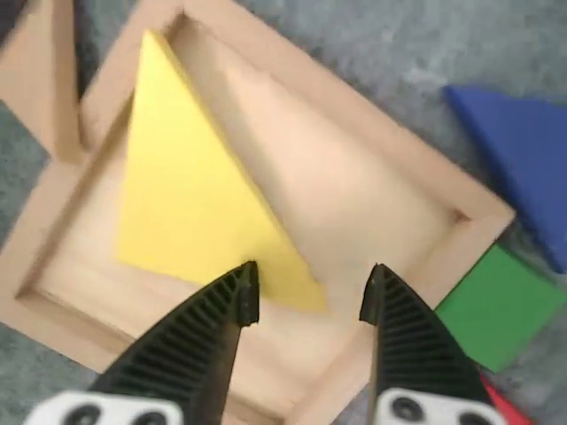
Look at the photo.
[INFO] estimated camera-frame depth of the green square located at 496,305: 13.8 centimetres.
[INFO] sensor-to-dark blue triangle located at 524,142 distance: 12.3 centimetres.
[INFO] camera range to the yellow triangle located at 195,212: 13.0 centimetres.
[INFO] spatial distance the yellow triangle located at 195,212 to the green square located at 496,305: 10.7 centimetres.
